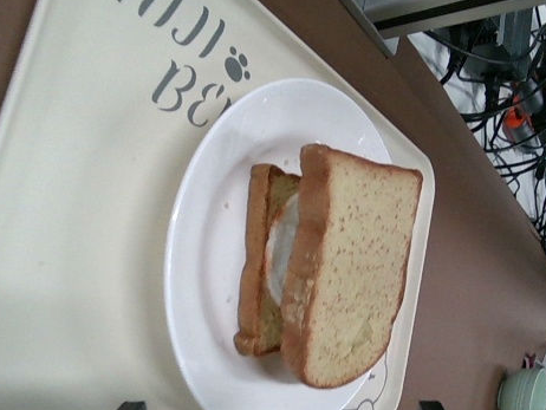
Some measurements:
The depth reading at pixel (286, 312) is 10in.
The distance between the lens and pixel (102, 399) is 9in.
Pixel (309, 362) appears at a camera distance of 10in.
